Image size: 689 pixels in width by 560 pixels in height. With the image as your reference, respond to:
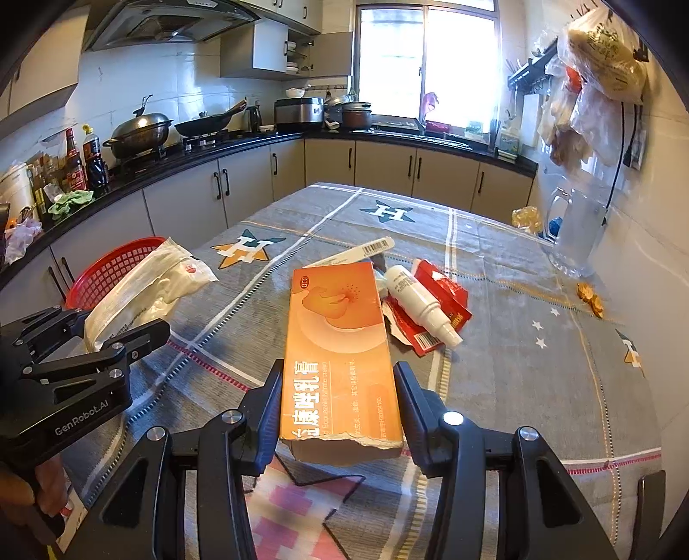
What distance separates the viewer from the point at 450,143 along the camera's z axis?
1.33 m

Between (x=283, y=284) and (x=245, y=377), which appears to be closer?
(x=245, y=377)

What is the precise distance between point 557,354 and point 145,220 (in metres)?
1.11

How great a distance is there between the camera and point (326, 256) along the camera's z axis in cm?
34.0

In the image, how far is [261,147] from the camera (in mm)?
1176

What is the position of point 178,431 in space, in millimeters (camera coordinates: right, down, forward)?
(-118, 98, 149)

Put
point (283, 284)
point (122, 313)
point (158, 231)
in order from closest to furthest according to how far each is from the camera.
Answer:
1. point (122, 313)
2. point (283, 284)
3. point (158, 231)

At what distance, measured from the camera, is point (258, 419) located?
7.7 centimetres

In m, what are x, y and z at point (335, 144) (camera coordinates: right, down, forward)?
(-0.029, -0.950, 1.451)

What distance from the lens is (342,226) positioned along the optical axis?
415mm

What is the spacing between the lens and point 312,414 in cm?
9.3

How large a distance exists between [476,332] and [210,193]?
3.701 feet

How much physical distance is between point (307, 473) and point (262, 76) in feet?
7.31

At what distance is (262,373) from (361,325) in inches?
4.51

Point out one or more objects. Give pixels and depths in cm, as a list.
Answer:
- orange box (338, 345): 11.6 cm

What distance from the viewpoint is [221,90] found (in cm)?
124.4

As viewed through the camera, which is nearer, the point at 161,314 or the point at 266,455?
the point at 266,455

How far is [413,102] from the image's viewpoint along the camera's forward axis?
1.56m
